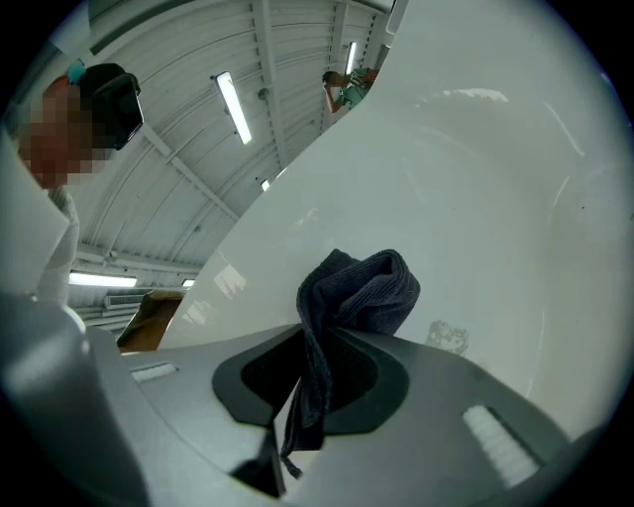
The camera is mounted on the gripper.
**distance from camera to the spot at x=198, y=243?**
~314.2 cm

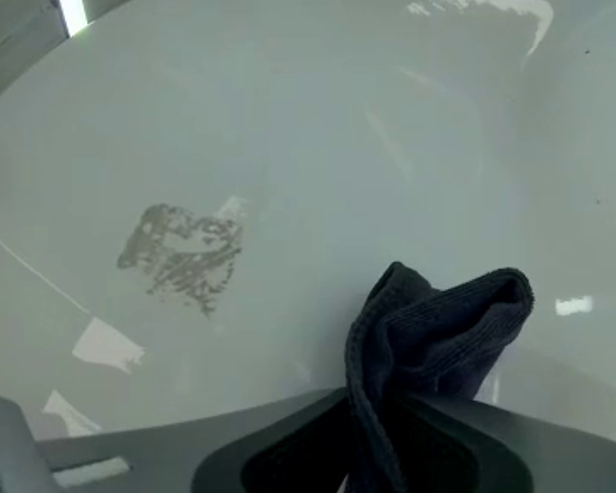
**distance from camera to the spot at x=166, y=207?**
~14.2 cm

